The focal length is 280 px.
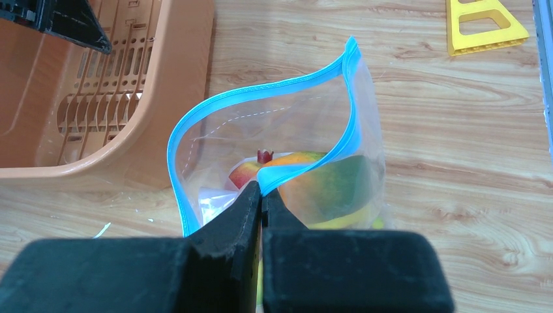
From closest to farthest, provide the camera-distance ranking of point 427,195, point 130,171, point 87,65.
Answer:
point 130,171 < point 427,195 < point 87,65

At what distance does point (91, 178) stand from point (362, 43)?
394mm

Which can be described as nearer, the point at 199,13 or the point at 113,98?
the point at 199,13

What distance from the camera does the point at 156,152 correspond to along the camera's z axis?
0.298 m

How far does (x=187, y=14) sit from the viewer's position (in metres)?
0.336

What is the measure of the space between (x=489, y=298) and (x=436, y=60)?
0.986 ft

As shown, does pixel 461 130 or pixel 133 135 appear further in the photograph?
pixel 461 130

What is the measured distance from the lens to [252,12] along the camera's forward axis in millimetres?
457

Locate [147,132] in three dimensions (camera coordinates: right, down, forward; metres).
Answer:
(-0.120, -0.021, 0.265)

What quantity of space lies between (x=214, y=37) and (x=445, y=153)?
0.378 metres

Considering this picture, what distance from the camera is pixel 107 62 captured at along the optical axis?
1.440 ft

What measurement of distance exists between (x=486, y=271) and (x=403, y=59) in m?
0.284

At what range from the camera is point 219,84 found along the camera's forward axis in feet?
1.382

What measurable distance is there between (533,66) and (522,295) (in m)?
0.290

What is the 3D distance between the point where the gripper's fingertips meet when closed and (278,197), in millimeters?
29

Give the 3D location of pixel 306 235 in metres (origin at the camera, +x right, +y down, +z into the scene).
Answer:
(0.004, 0.010, 0.034)

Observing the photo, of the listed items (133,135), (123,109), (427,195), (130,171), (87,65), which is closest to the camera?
(133,135)

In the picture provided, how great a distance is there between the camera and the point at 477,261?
30.7cm

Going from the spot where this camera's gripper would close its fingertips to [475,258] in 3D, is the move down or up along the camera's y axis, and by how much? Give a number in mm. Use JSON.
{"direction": "down", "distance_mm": 97}

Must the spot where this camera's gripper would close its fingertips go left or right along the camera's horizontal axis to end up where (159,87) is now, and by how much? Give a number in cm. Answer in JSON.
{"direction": "left", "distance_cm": 10.7}

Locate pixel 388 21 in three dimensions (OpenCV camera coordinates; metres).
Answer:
(0.174, -0.201, 0.419)

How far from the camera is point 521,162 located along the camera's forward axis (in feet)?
1.092

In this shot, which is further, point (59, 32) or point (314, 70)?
point (314, 70)

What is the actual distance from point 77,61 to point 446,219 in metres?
0.576

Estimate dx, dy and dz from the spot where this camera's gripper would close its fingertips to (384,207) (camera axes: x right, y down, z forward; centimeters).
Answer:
(13.9, 4.5, 18.7)

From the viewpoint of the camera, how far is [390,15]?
422mm

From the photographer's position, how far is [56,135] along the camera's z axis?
404 mm
